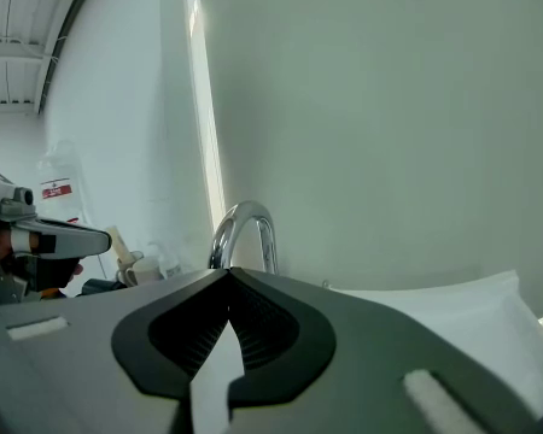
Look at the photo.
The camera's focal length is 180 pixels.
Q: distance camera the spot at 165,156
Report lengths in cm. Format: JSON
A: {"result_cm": 40.2}
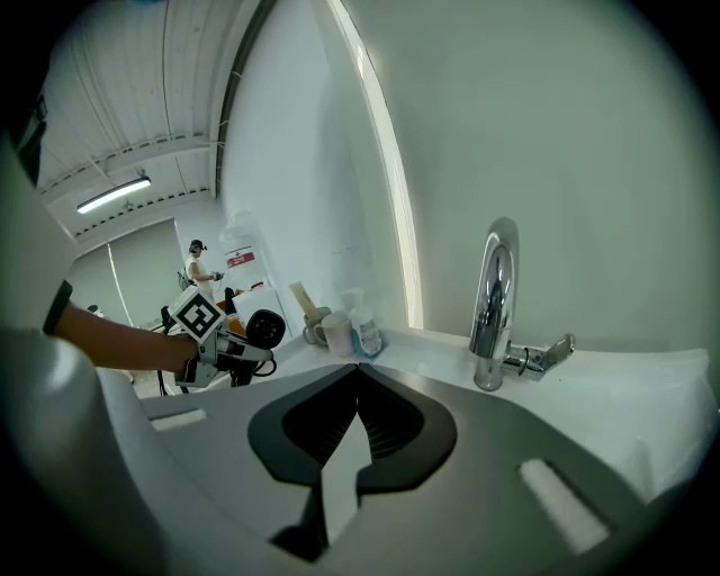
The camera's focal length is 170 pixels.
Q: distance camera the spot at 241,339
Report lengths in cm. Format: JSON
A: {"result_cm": 26.6}
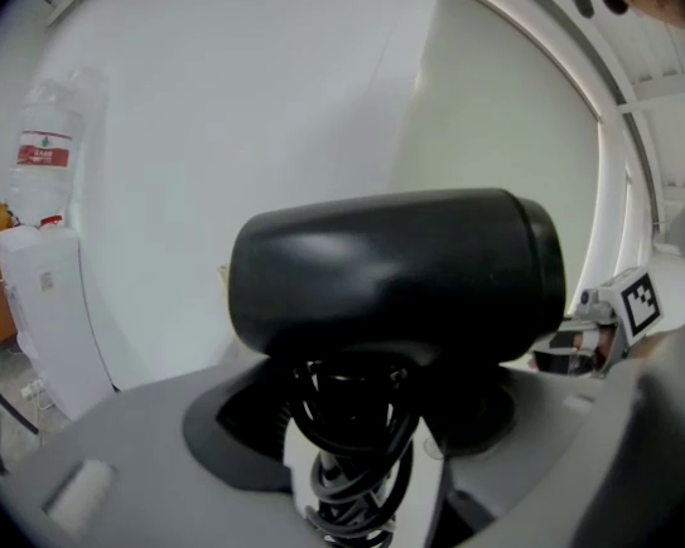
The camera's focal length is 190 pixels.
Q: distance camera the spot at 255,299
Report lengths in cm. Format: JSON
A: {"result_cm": 8.4}
